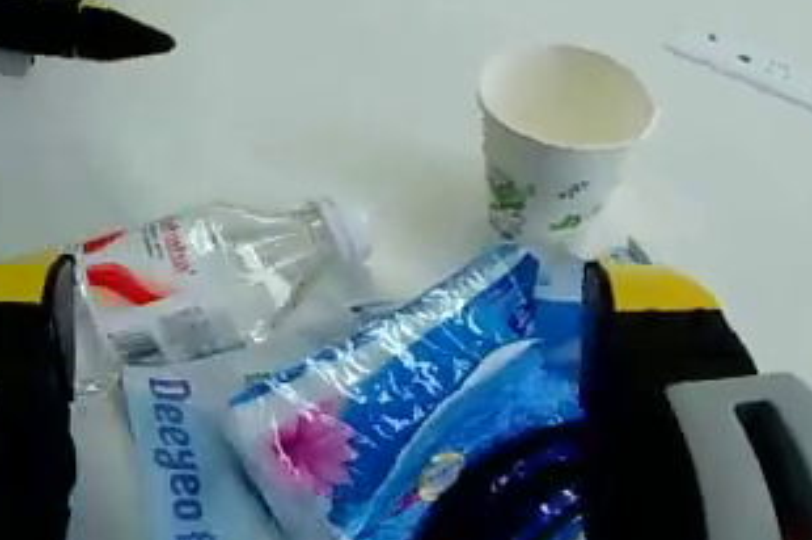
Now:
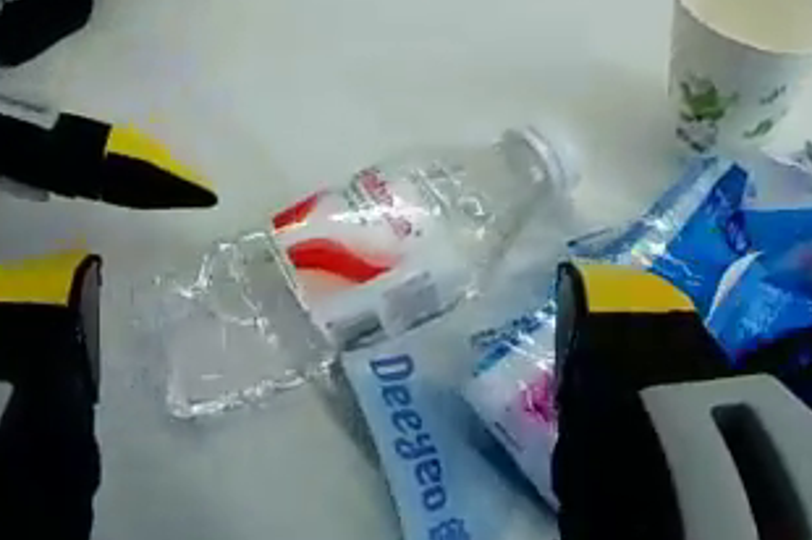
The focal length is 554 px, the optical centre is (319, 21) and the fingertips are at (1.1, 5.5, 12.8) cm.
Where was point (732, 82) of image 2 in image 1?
[529, 176]
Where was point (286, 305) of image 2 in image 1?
[79, 314]
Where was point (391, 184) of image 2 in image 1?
[181, 229]
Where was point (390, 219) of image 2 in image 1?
[173, 257]
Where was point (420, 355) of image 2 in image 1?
[198, 383]
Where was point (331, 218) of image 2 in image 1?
[127, 250]
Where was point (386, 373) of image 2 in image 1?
[163, 392]
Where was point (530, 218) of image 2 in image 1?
[322, 278]
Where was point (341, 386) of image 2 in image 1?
[120, 395]
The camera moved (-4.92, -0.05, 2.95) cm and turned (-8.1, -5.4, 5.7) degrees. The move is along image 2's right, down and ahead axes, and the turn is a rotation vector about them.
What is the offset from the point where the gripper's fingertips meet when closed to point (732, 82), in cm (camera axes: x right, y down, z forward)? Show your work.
Match in image 1: (529, 176)
Lens distortion: too large to triangulate
Depth ≈ 15.6 cm
Right of the camera ≈ 14.6 cm
Down from the camera ≈ 2.2 cm
Offset = (right, down, depth) − fingertips = (14.6, 2.2, 15.6) − (1.1, 5.5, 12.8) = (13.5, -3.3, 2.8) cm
Is that point where the fingertips would close? no
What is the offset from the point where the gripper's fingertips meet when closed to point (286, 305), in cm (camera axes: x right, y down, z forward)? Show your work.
Match in image 1: (79, 314)
Lens distortion: too large to triangulate
Depth ≈ 15.5 cm
Right of the camera ≈ -1.0 cm
Down from the camera ≈ 8.8 cm
Offset = (right, down, depth) − fingertips = (-1.0, 8.8, 15.5) − (1.1, 5.5, 12.8) = (-2.1, 3.3, 2.7) cm
Is that point where the fingertips would close? no
